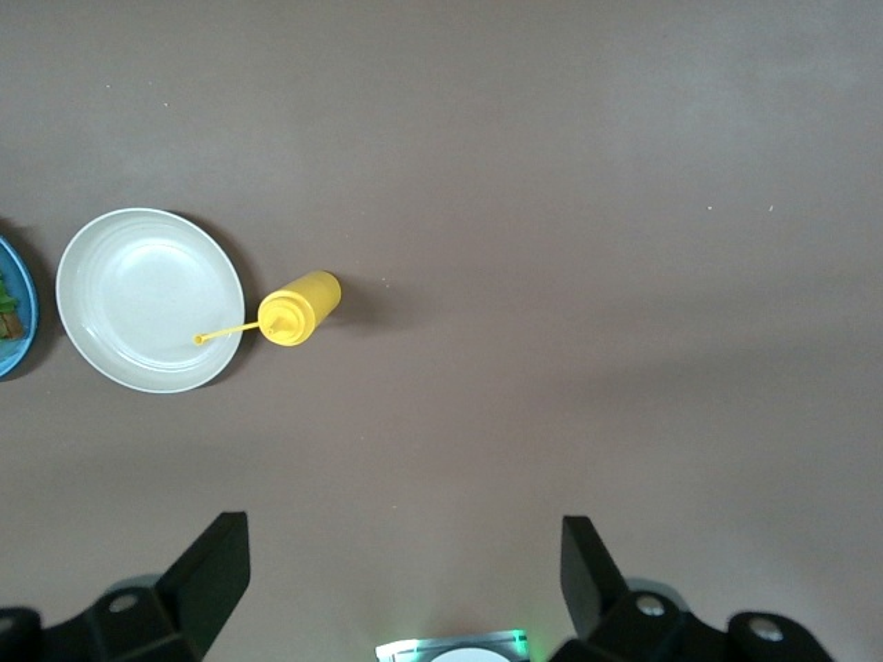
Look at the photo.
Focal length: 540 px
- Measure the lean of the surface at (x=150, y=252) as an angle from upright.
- 85°
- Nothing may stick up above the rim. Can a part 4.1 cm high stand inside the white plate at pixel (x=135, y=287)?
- no
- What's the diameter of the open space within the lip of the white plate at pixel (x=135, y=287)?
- 18.6 cm
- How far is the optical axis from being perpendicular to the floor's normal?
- 77°
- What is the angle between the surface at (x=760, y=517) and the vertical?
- 90°
